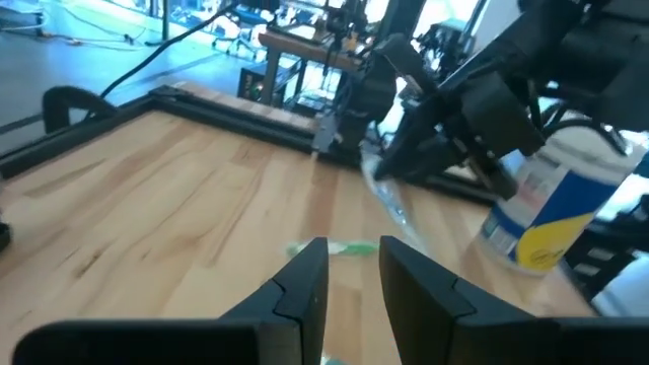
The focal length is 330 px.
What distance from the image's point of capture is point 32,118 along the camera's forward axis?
6.305ft

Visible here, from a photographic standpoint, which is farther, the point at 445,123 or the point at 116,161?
the point at 116,161

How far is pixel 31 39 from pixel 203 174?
3.692 meters

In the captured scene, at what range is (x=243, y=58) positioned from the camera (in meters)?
4.210

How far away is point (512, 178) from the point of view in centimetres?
30.1

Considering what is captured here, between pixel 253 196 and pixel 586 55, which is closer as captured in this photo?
pixel 586 55

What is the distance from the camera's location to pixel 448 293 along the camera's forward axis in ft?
0.220

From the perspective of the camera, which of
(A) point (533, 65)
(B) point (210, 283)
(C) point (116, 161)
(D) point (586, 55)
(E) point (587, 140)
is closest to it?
(D) point (586, 55)

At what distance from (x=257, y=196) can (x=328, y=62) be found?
1.370m

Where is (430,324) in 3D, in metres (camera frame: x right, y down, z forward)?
(0.021, 0.029, 0.067)

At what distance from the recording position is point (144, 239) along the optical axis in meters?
0.332

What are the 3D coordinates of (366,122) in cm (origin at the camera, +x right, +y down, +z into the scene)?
(7.0, -11.1, 57.5)

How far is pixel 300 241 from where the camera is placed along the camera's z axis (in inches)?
15.55

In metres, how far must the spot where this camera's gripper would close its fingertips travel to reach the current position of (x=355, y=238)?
0.324

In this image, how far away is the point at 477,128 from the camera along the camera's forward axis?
241mm

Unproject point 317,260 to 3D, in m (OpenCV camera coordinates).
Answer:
(-0.002, 0.019, 0.084)

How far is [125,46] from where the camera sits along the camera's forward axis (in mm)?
3409

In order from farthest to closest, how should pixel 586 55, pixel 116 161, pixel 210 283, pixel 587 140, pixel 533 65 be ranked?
pixel 116 161 → pixel 587 140 → pixel 210 283 → pixel 533 65 → pixel 586 55

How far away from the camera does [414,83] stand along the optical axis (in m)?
0.275

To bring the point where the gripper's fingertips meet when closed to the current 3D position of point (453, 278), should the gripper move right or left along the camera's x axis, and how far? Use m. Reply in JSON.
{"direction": "right", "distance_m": 0.019}

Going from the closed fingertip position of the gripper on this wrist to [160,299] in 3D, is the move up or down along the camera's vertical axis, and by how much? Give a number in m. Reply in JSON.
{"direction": "down", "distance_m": 0.079}

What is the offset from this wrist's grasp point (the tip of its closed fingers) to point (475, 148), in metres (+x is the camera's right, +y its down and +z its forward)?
(0.121, -0.052, 0.180)

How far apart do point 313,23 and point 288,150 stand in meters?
1.867

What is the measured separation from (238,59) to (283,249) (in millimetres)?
4291

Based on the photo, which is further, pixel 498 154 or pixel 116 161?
pixel 116 161

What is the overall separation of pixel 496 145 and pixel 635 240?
24.55 inches

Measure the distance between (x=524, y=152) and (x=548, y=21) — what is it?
0.351 feet
